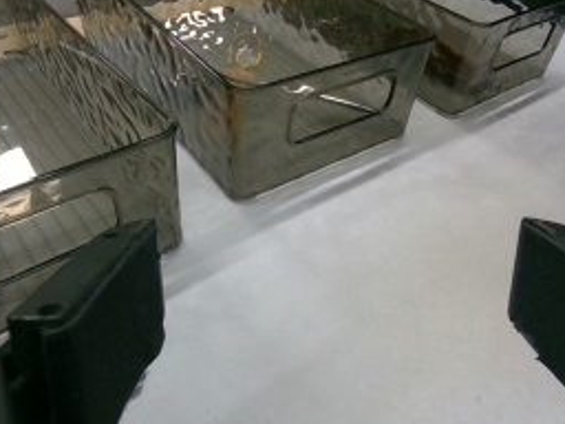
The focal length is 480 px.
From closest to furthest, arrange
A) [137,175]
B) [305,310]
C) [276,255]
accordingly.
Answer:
[137,175] → [305,310] → [276,255]

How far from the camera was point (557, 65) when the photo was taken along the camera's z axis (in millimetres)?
465

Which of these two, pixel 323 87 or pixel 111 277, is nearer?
pixel 111 277

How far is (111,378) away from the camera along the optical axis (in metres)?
0.073

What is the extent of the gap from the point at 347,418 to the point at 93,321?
0.160 m

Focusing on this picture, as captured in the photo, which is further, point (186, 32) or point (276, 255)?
point (186, 32)

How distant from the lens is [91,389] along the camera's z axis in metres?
0.067

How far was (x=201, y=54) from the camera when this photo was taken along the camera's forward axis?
41.9 cm

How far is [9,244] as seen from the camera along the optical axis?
0.819 feet

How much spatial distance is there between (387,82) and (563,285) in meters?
0.268

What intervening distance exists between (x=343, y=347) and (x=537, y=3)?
38.5 centimetres

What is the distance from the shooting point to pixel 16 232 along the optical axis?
255 mm

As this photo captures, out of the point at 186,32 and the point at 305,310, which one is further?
the point at 186,32

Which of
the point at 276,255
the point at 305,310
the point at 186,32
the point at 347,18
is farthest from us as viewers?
the point at 186,32

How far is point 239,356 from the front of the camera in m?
0.218

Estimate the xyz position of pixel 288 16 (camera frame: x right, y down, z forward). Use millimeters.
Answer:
(5, -172, 422)

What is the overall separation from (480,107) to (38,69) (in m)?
0.353

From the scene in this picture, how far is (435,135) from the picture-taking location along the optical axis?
35.7 cm

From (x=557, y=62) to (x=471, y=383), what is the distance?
0.390m

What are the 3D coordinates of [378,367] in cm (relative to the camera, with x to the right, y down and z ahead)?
(4.4, 7.1, 21.8)

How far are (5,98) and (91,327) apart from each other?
1.118 ft

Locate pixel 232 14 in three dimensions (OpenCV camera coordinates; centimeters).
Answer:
(-4.9, -19.8, 48.2)

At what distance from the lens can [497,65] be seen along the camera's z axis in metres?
0.375
